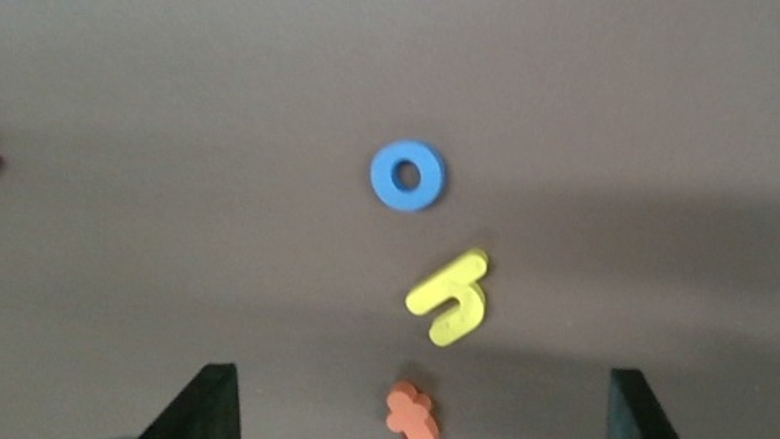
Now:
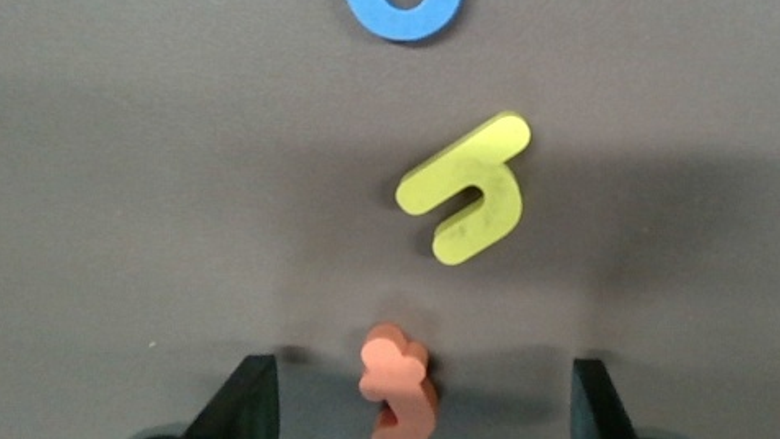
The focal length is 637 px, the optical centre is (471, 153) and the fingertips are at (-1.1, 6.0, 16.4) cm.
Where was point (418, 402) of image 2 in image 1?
[425, 432]
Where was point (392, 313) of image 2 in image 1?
[408, 374]
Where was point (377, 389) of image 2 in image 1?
[398, 424]
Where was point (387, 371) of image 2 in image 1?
[403, 412]
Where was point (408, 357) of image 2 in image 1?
[417, 404]
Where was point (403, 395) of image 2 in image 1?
[414, 428]
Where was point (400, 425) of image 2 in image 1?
out of view
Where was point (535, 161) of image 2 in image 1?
[495, 278]
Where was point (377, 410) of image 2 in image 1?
[398, 438]
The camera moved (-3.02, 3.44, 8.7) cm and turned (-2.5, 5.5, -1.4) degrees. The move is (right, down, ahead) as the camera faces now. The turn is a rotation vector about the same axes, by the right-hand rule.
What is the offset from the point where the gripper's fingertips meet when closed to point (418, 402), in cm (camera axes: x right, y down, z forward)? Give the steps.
In image 1: (425, 432)
Lens distortion: small
Without the rotation = (425, 432) rotated by (2.5, -5.5, 1.4) degrees = (358, 401)
Disparity in x = 358 - 418 = -60 px
Pixels from centre = 358 - 471 = -113 px
Depth = (focal length * move right - pixels from centre * move ahead) / disparity = (637 * (-3.02) - (-113) * 8.7) / (-60) = (-1923.74 - (-983.1)) / (-60) = -940.64 / (-60) = 15.7 cm
Right of the camera = (x - centre x) * depth / focal length = (418 - 471) * 15.7 / 637 = -1.3 cm
Down from the camera = (y - centre y) * depth / focal length = (402 - 153) * 15.7 / 637 = 6.1 cm
From the fingertips = (right, down, depth) - fingertips = (-1.3, 6.1, 15.7) - (-1.1, 6.0, 16.4) = (-0.2, 0.1, -0.7) cm
Between the fingers? yes
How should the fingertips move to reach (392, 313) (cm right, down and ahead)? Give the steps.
In image 1: (408, 374)
Lens distortion: small
Without the rotation = (408, 374) rotated by (2.5, -5.5, 1.4) degrees = (342, 344)
Disparity in x = 342 - 392 = -50 px
Pixels from centre = 342 - 471 = -129 px
Depth = (focal length * move right - pixels from centre * move ahead) / disparity = (637 * (-3.02) - (-129) * 8.7) / (-50) = (-1923.74 - (-1122.3)) / (-50) = -801.44 / (-50) = 16.0 cm
Right of the camera = (x - centre x) * depth / focal length = (392 - 471) * 16.0 / 637 = -2.0 cm
Down from the camera = (y - centre y) * depth / focal length = (313 - 153) * 16.0 / 637 = 4.0 cm
From the fingertips = (right, down, depth) - fingertips = (-2.0, 4.0, 16.0) - (-1.1, 6.0, 16.4) = (-0.9, -2.0, -0.4) cm
Between the fingers? no
